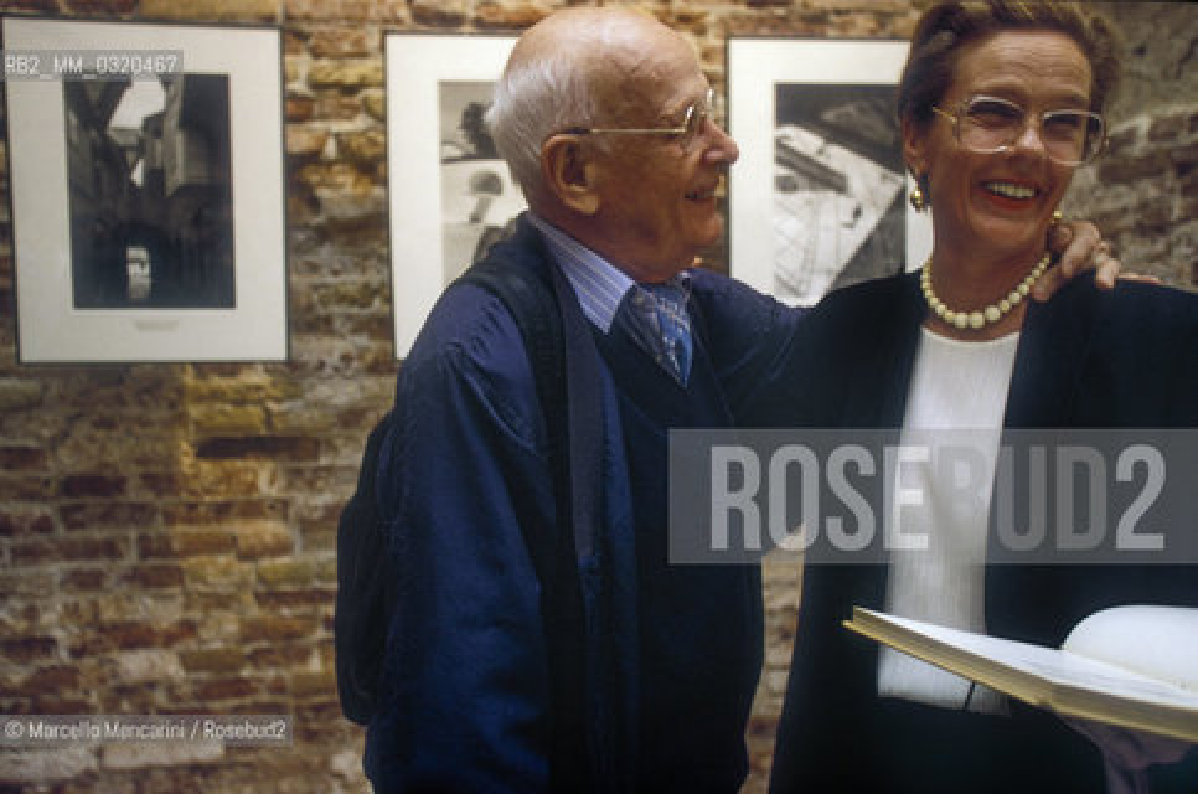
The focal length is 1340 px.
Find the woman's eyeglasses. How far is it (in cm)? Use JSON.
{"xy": [1013, 122], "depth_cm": 109.8}
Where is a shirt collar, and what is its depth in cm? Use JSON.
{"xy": [591, 274], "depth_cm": 115.7}
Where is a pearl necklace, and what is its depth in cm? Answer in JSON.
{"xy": [983, 311], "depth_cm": 113.1}
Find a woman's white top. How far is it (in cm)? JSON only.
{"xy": [948, 507], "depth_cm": 114.9}
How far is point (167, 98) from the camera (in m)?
1.44
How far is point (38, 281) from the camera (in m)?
1.40
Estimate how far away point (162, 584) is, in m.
1.55
